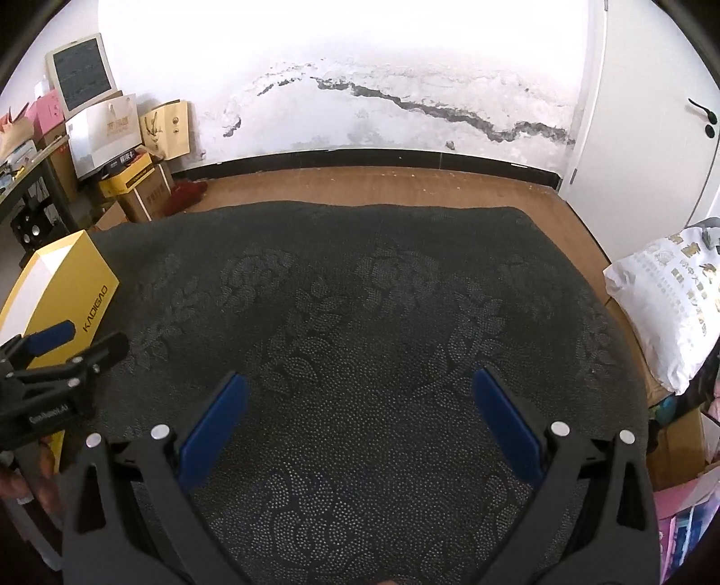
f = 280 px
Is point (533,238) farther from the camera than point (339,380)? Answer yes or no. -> yes
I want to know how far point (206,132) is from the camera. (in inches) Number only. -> 47.9
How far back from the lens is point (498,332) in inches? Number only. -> 9.6
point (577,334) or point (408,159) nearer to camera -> point (577,334)
